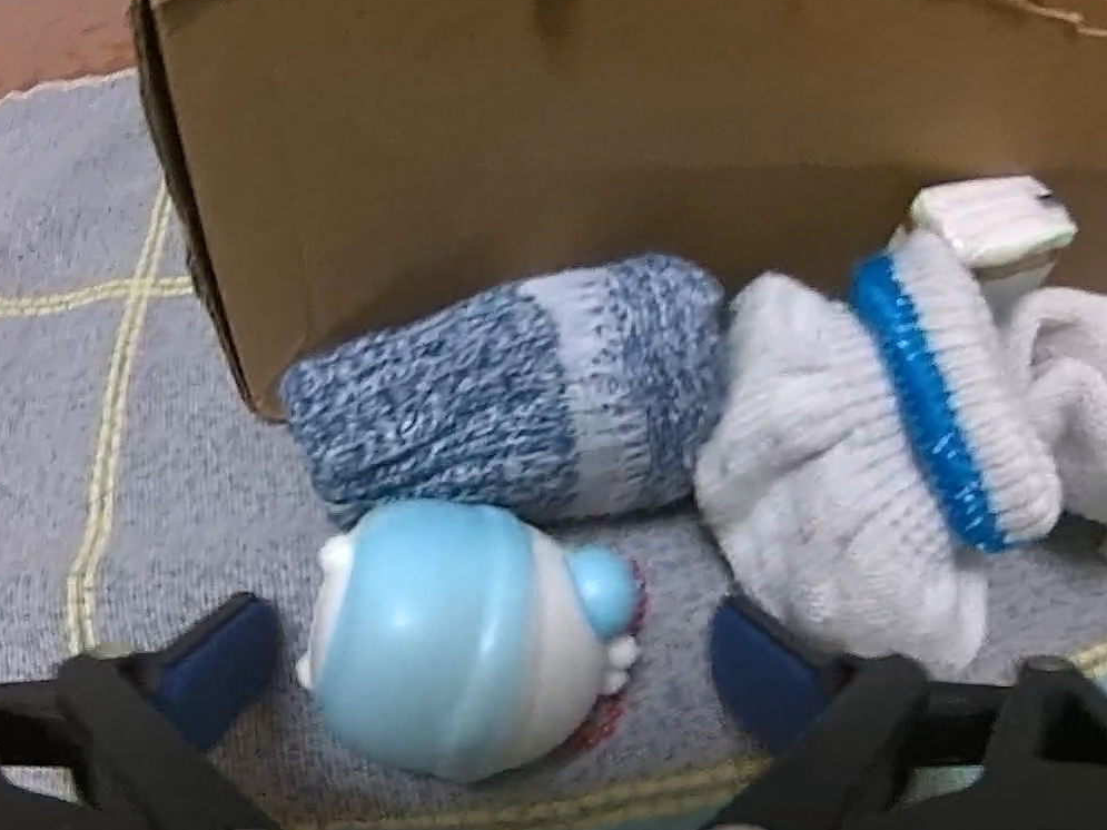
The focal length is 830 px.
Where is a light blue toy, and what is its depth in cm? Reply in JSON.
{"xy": [468, 644], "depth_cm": 11.3}
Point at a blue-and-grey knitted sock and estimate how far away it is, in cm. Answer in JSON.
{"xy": [549, 398], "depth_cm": 13.2}
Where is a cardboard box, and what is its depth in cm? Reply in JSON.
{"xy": [419, 81], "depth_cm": 12.6}
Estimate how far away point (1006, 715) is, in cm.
7.4
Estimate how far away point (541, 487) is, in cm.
14.1
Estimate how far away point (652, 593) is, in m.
0.162
